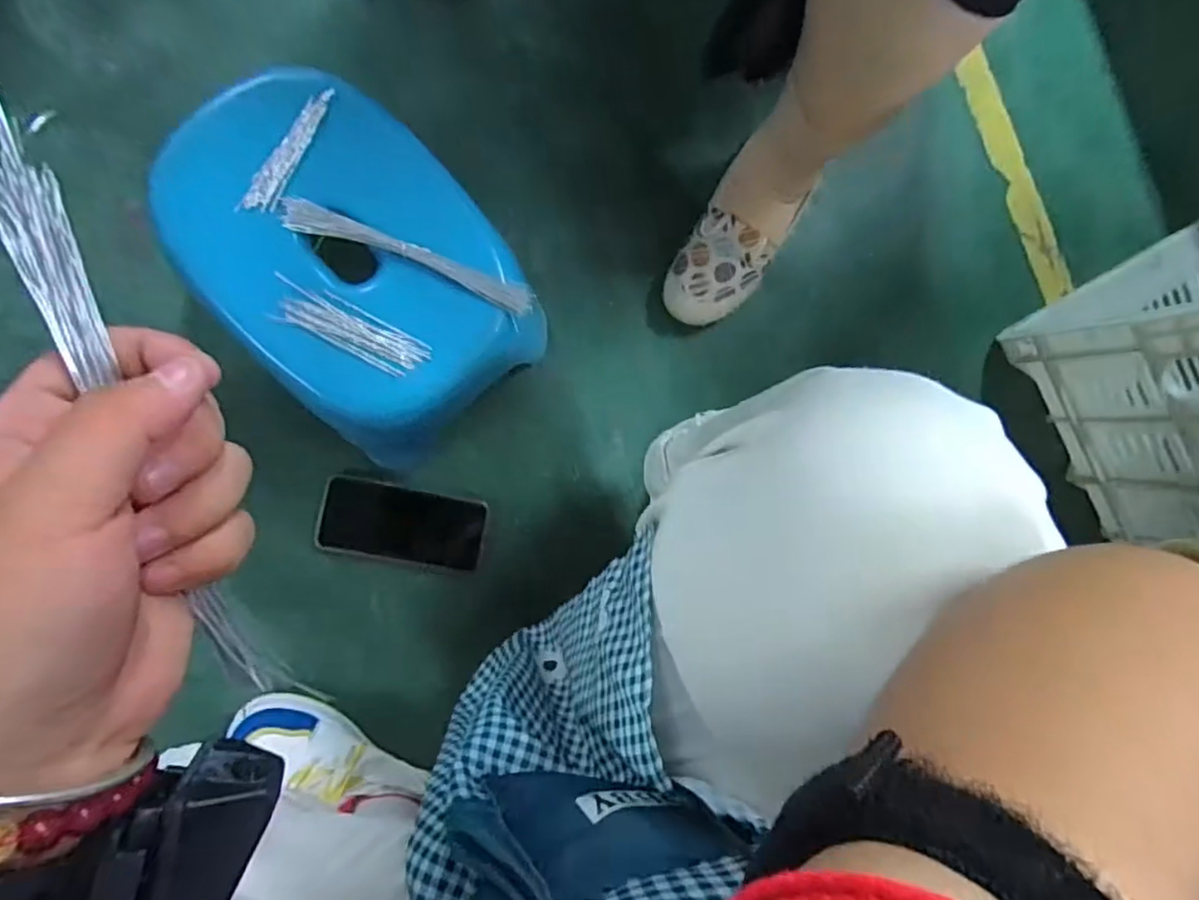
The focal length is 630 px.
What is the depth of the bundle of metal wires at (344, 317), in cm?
47.1
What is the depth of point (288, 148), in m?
0.46
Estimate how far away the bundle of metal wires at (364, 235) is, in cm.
47.3
